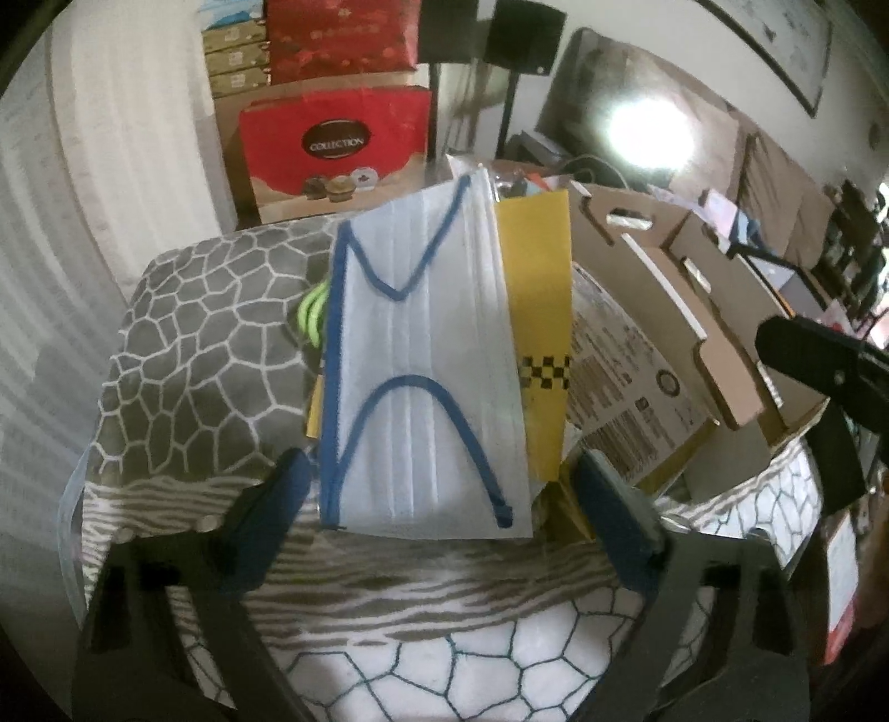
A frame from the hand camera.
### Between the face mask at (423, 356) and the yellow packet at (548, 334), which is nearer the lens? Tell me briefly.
The yellow packet is the nearer one.

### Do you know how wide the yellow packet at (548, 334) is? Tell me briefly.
It measures about 0.9 inches.

